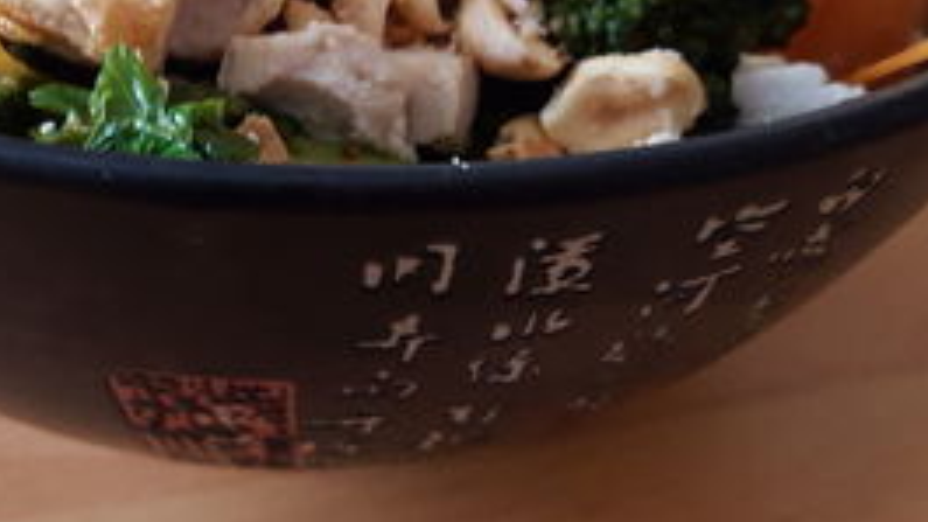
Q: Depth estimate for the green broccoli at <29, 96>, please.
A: approx. 24.0 centimeters
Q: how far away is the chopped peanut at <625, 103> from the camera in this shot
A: approx. 25.0 centimeters
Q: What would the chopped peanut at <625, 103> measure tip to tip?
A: approx. 1.6 centimeters
